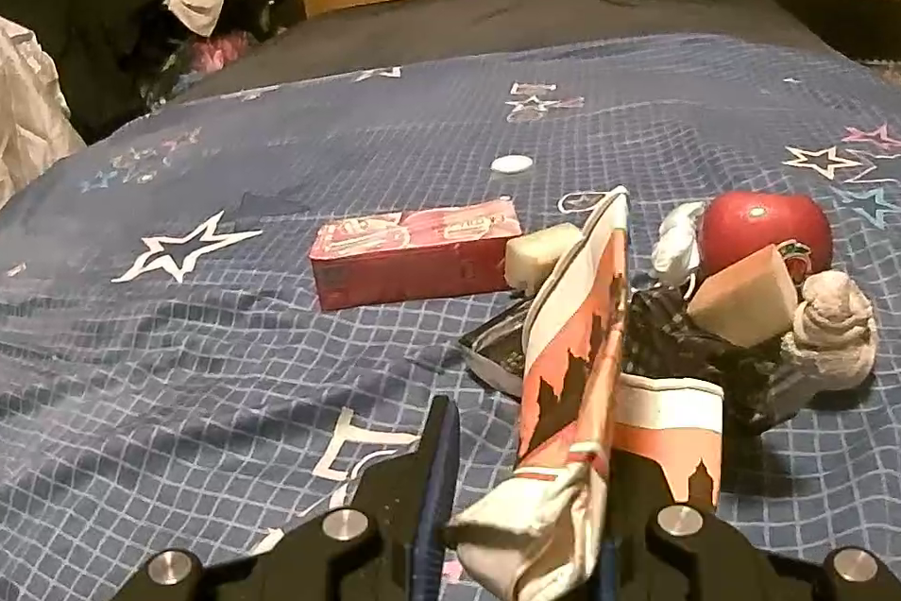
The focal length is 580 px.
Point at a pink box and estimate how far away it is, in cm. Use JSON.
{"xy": [413, 253], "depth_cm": 34.5}
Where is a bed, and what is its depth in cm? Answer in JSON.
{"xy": [38, 332], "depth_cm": 36.6}
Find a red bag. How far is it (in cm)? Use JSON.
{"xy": [767, 232], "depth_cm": 28.7}
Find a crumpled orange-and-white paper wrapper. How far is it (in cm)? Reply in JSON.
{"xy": [573, 407], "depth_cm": 9.3}
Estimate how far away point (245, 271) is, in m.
0.40
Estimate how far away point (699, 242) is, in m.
0.33
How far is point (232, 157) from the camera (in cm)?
67.5
